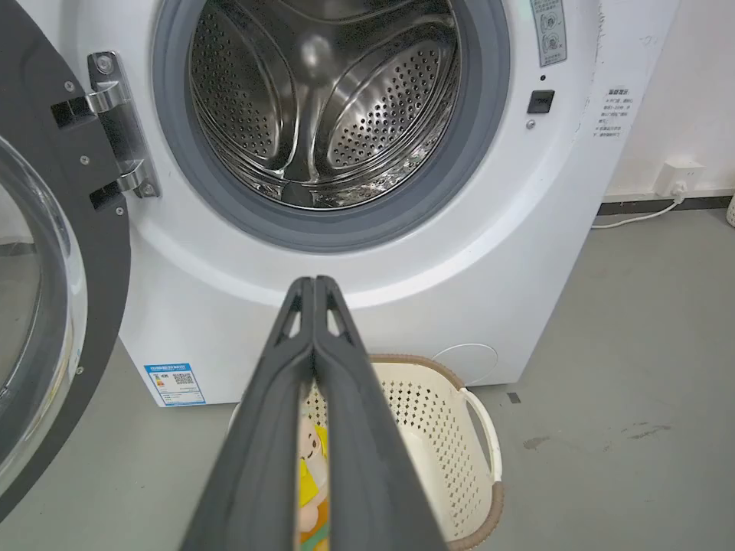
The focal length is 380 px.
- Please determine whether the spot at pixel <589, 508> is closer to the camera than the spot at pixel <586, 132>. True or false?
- False
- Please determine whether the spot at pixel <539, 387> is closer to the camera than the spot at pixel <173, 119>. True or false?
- False
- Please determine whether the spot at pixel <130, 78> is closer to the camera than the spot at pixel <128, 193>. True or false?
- True
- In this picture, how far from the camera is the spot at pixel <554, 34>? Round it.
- About 34 cm
